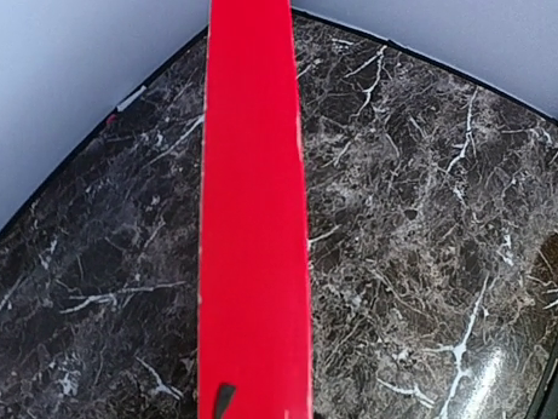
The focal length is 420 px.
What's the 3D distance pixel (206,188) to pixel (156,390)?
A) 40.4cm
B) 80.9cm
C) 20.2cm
A)
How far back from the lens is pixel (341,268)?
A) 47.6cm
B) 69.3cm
A)
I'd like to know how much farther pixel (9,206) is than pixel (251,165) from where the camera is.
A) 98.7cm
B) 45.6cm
B)
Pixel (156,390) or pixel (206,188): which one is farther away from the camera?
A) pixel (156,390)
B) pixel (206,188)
A)
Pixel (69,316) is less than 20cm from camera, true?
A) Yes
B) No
B)
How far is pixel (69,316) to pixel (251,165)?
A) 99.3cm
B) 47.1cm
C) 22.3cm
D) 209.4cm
B)
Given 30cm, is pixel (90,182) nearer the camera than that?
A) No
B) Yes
A)
